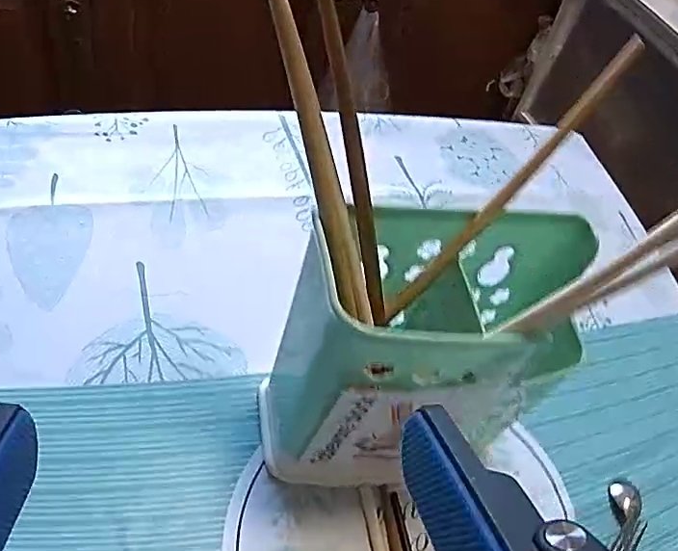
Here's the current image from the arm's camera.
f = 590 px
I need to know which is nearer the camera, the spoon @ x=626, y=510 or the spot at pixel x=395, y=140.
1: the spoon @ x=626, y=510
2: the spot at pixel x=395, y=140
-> 1
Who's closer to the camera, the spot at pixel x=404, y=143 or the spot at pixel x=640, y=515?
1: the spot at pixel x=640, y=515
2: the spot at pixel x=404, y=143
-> 1
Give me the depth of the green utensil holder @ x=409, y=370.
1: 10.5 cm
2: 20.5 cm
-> 2
